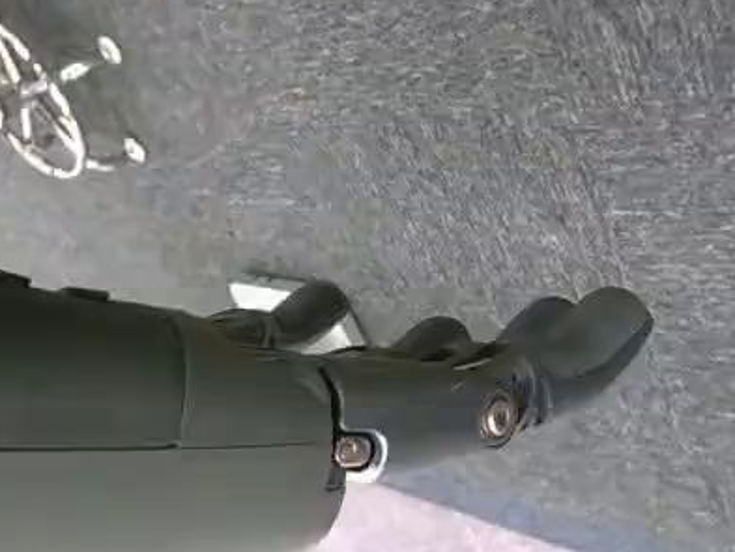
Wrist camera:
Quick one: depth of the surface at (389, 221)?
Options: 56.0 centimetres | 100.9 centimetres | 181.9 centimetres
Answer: 100.9 centimetres
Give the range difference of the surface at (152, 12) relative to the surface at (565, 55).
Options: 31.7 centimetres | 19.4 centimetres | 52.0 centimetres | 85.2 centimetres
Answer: 31.7 centimetres
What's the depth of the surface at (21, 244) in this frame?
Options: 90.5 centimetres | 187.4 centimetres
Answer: 187.4 centimetres
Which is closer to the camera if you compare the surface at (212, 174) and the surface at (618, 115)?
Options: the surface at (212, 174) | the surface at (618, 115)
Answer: the surface at (618, 115)
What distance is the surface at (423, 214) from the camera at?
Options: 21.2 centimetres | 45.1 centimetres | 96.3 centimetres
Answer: 96.3 centimetres
